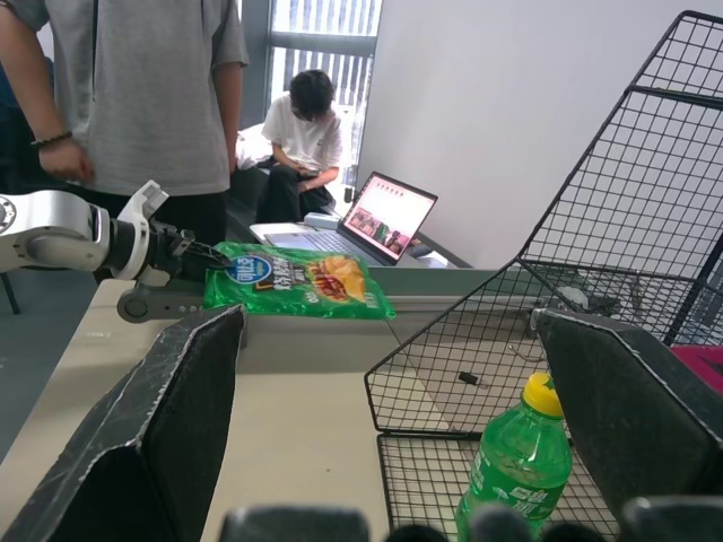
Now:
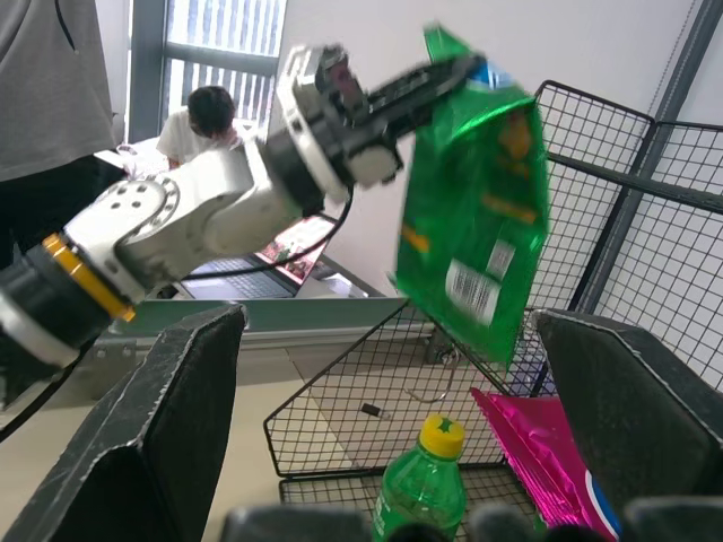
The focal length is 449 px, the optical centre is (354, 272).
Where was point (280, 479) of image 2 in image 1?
[378, 433]
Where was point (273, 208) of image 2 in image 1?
moved
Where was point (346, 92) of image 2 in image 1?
moved
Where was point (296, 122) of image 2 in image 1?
moved
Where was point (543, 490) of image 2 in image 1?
hidden
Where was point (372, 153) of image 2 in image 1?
moved
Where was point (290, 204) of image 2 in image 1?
moved
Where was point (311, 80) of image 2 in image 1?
moved
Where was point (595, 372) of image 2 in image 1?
on the gripper
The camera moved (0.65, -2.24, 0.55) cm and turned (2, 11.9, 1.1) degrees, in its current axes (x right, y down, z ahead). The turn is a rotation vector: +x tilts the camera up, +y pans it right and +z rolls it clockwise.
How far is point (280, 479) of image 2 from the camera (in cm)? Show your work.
In image 1: (378, 433)
Lens distortion: small
Without the rotation = (378, 433) rotated by (-2, -11.9, -1.1) degrees = (287, 453)
Shift in y = 453 − 479 = -26 px
Pixels from centre = 453 − 272 = 181 px
Depth = (focal length × move down − pixels from centre × move ahead) / shift = (449 × (-2.24) − 181 × 0.55) / (-26) = (-1005.76 − 99.55) / (-26) = -1105.31 / (-26) = 42.5 cm
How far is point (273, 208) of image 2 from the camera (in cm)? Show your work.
In image 1: it moved, so can't triangulate
Depth ≈ 24.3 cm
